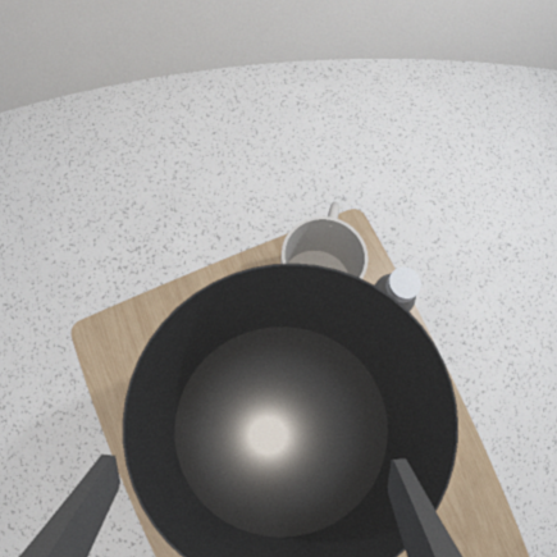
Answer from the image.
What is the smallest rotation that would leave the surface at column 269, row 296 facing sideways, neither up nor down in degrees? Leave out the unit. 1
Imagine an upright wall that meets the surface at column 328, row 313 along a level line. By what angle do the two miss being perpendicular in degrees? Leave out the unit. 89
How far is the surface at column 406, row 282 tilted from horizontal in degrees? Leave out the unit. 0
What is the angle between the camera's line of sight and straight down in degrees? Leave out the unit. 20
